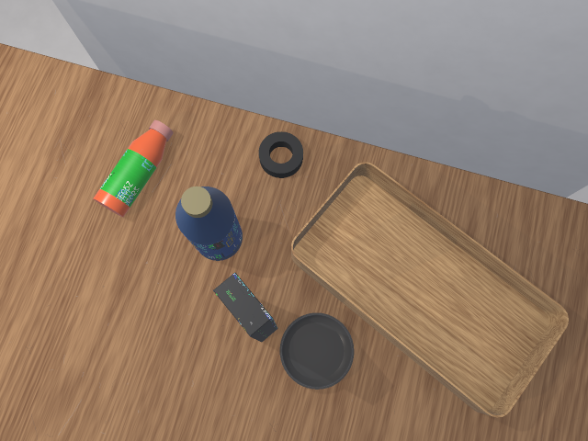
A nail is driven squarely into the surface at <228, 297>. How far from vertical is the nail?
0°.
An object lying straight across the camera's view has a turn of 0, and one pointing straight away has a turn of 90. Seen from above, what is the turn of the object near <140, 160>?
61°.
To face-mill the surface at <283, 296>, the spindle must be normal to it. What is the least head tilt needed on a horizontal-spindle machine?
90°.
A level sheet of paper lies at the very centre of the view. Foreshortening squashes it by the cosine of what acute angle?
15°.
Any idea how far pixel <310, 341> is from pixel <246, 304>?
19.7 cm.
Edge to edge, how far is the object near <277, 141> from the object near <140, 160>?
11.9 cm.
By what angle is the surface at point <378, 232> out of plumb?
90°.
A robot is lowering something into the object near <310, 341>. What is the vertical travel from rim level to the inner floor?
1.3 cm.
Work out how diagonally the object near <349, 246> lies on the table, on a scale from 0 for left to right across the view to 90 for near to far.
40°.
